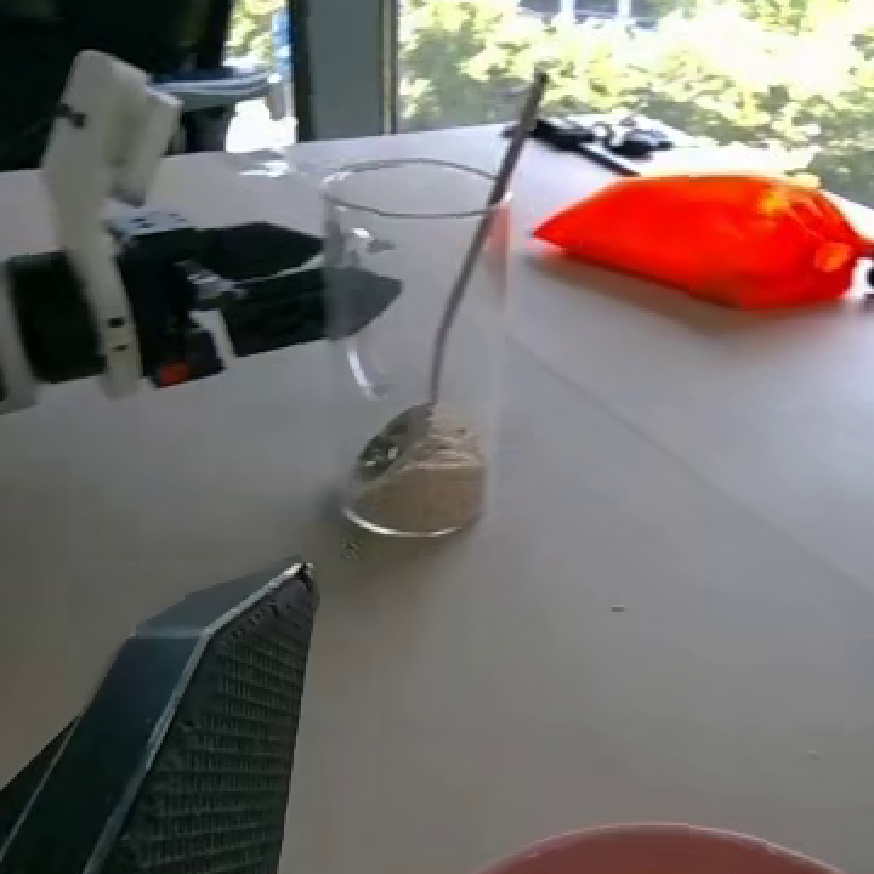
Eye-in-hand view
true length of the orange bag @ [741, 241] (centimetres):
20
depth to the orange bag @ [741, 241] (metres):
0.56
